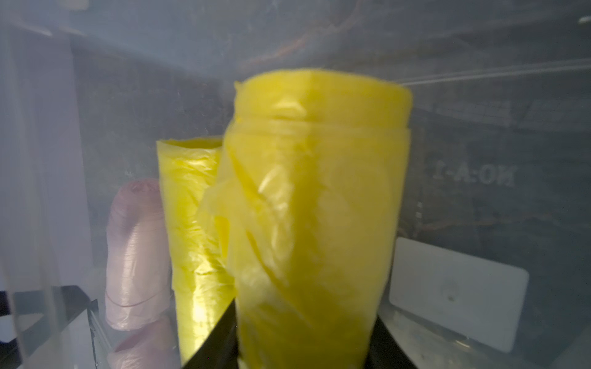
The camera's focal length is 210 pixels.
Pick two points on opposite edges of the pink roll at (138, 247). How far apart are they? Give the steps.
Physical size ≈ 13.8 cm
Edge pixels: (138, 180), (138, 328)
Size in pixels = 328 − 180 = 148 px
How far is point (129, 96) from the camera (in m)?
0.225
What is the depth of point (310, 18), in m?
0.101
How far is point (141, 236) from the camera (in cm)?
17.0
